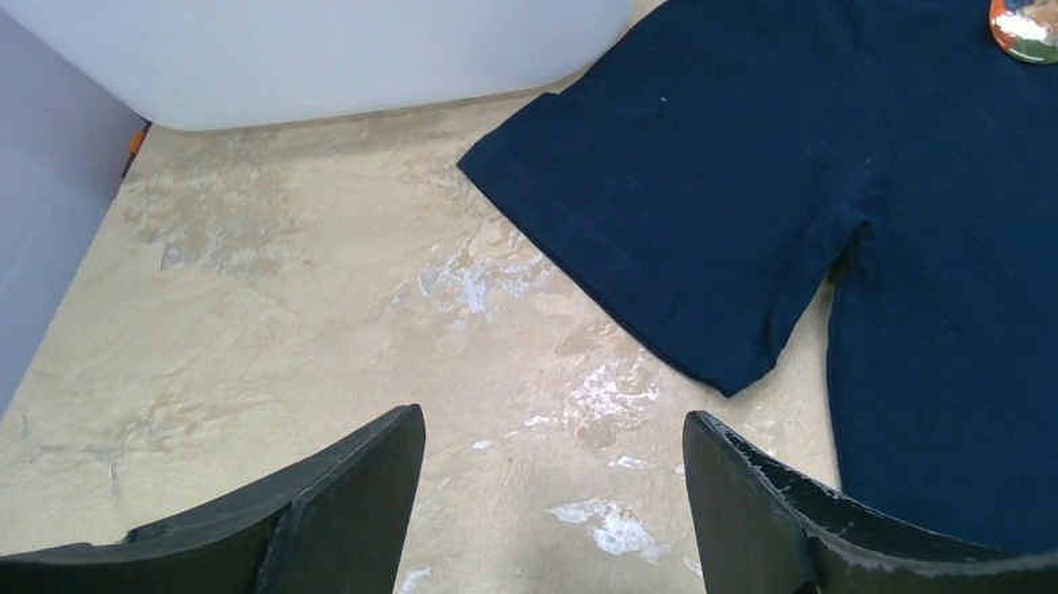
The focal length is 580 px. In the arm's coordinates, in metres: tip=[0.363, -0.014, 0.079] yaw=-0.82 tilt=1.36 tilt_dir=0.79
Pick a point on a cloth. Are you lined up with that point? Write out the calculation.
Cloth: at (785, 135)
Where the gripper would land, going straight down: (596, 487)
Gap right in the image ≈ 0.087 m
Gap up in the image ≈ 0.145 m
Image right, in the arm's axes = (cos(yaw), sin(yaw)) = (cos(-0.82), sin(-0.82)) = (0.682, -0.731)
Image up, in the arm's axes = (-sin(yaw), cos(yaw)) = (0.731, 0.682)
Move = gap right × image right + gap up × image up = 0.087 × (0.682, -0.731) + 0.145 × (0.731, 0.682) = (0.165, 0.035) m
New position = tip + move = (0.363, -0.014) + (0.165, 0.035) = (0.528, 0.021) m
Distance to move = √(0.165² + 0.035²) = 0.169 m
Lined up (within 0.02 m)? 0.169 ≥ 0.02, so no
